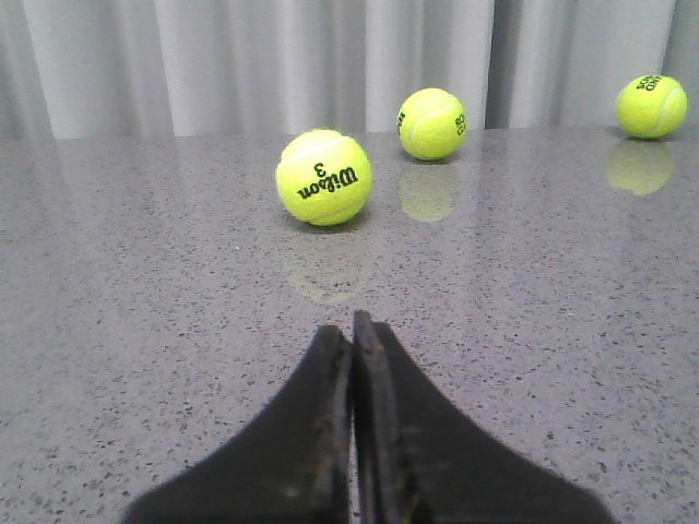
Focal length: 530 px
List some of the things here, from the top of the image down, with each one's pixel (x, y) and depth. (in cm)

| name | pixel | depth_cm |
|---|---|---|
| yellow tennis ball | [654, 105] | 54.4 |
| yellow tennis ball | [431, 123] | 50.1 |
| yellow tennis ball | [323, 177] | 36.1 |

